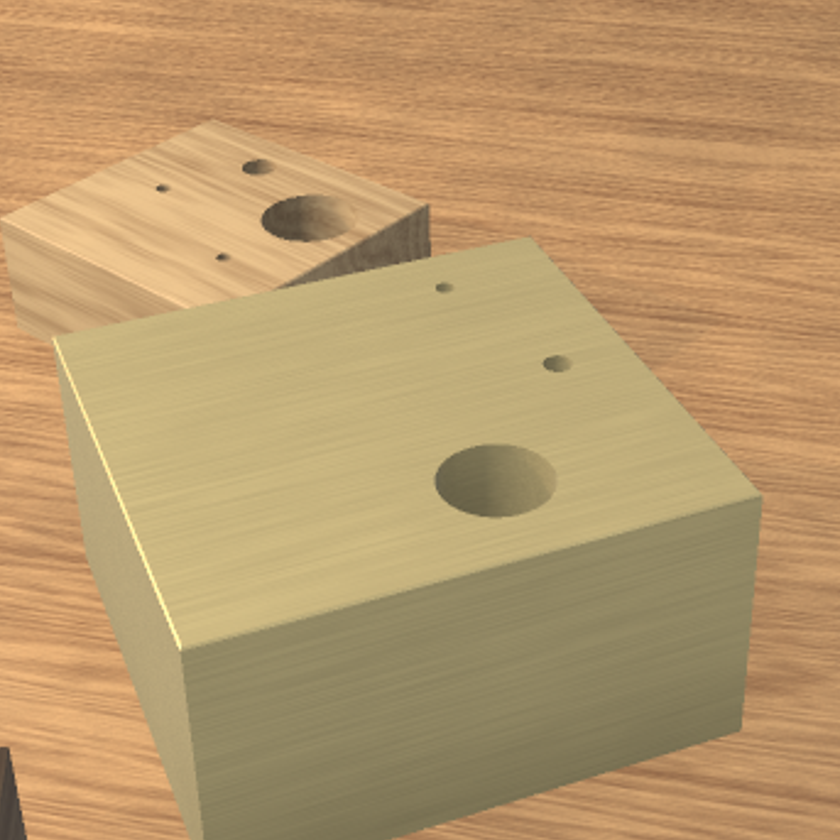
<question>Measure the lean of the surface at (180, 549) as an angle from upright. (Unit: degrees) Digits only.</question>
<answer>90</answer>
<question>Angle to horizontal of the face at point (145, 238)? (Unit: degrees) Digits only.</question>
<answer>0</answer>
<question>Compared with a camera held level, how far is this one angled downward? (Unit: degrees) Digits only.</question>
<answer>35</answer>
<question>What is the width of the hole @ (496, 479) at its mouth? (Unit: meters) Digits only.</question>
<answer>0.026</answer>
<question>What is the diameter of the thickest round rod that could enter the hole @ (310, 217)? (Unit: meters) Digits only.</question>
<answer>0.029</answer>
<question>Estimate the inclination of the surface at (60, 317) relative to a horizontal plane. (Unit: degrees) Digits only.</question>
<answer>90</answer>
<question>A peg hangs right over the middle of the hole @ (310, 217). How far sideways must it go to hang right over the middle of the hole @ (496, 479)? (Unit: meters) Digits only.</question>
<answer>0.175</answer>
